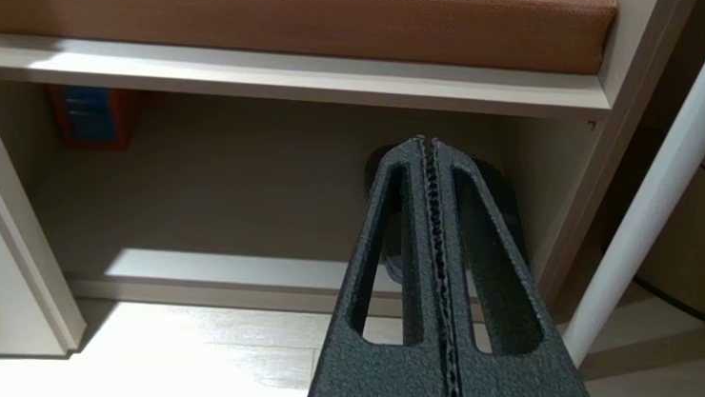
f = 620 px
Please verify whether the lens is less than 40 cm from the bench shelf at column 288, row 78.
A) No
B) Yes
A) No
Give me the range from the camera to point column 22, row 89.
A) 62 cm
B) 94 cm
B) 94 cm
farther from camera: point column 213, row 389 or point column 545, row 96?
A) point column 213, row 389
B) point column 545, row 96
A) point column 213, row 389
